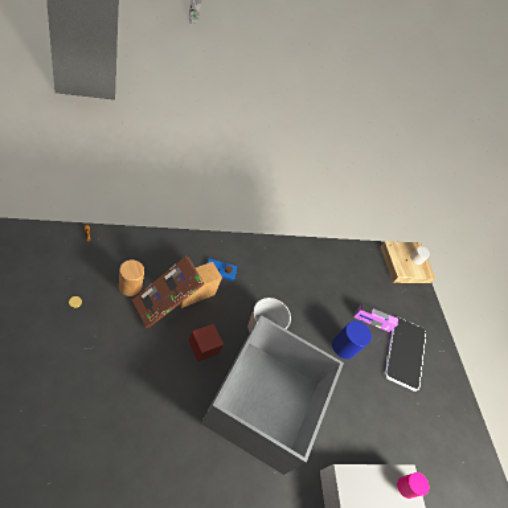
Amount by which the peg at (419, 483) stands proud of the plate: 0.04 metres
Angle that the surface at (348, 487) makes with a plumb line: 90 degrees
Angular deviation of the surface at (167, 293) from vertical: 47 degrees
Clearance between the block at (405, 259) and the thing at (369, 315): 0.12 metres
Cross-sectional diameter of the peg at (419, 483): 0.03 metres
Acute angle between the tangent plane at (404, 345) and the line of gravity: 90 degrees
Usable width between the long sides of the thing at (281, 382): 0.16 metres
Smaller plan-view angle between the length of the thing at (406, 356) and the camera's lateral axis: 71 degrees
